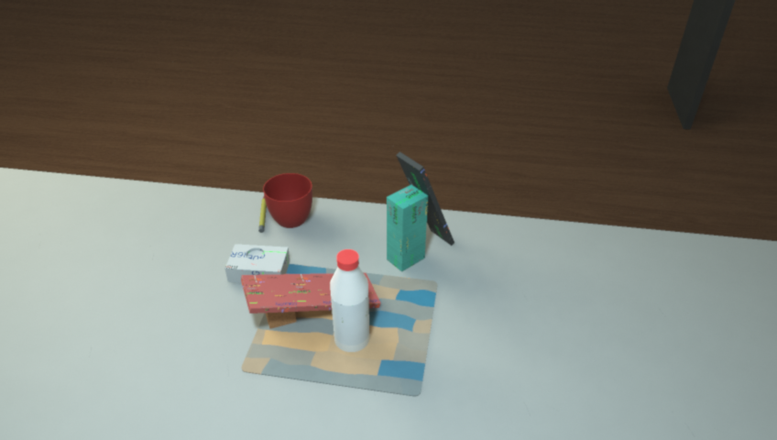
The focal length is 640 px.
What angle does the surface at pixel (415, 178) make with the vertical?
23°
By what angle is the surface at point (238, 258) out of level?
0°
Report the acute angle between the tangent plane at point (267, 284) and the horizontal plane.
17°
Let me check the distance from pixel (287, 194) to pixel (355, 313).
0.39 meters
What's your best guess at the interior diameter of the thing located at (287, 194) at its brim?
0.08 meters
